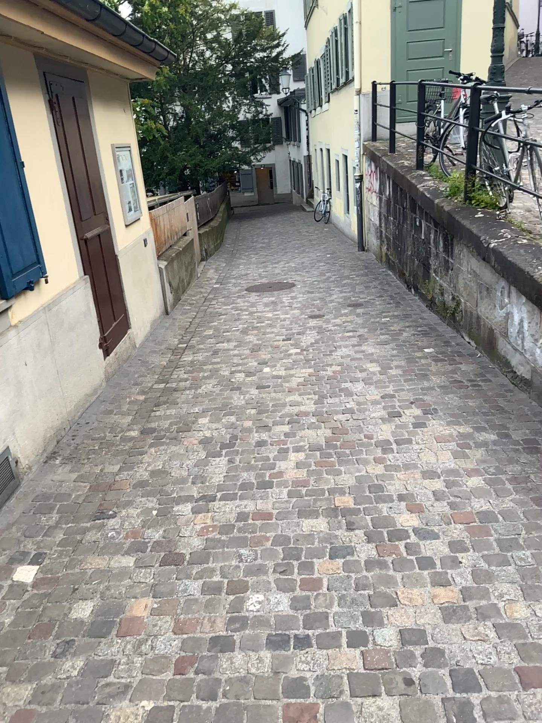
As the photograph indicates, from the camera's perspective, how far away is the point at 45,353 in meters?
3.70

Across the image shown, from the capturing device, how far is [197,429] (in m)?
3.84

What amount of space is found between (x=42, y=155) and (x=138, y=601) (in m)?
2.99

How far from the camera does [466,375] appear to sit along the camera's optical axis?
4281mm

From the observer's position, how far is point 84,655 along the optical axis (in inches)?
80.0

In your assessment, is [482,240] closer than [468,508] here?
No

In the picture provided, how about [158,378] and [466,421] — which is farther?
[158,378]

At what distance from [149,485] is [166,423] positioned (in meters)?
0.84

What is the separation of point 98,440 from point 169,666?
2.03m

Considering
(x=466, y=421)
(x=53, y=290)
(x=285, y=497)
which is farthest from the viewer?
(x=53, y=290)

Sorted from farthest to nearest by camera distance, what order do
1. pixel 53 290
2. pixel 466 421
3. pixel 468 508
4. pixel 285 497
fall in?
pixel 53 290 → pixel 466 421 → pixel 285 497 → pixel 468 508

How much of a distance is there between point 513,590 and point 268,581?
0.90m

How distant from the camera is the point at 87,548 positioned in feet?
8.69

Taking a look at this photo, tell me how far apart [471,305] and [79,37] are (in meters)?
3.43

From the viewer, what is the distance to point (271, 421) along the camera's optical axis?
3.86 meters

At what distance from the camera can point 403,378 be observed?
14.2 feet

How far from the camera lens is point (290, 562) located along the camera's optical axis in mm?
2436

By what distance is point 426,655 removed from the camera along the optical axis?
1915 millimetres

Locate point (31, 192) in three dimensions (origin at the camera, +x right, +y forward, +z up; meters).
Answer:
(-1.47, 3.70, 0.99)

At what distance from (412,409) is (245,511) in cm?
146

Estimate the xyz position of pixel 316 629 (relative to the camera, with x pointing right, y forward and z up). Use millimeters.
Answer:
(159, 2061, -945)

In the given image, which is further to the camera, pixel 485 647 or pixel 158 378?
pixel 158 378

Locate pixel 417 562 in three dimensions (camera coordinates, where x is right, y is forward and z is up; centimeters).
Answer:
(58, 237, -82)
